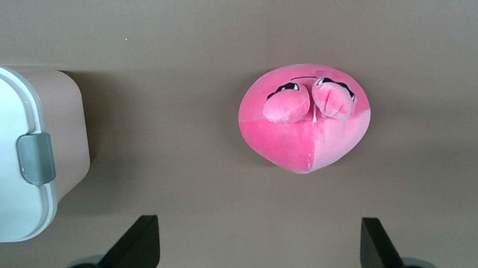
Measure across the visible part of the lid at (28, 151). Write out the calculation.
Actual size ≈ 20.4 cm
Opposite edges: (28, 82), (28, 238)
Apparent size = 238 - 82 = 156 px
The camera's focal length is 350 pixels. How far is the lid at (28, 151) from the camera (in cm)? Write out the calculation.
Distance from the camera = focal length * actual size / apparent size = 350 * 20.4 / 156 = 45.8 cm
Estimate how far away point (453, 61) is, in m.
0.549
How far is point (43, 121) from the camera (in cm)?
43.1
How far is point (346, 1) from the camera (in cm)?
53.1
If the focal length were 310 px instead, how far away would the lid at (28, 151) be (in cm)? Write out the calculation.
Distance from the camera = focal length * actual size / apparent size = 310 * 20.4 / 156 = 40.5 cm
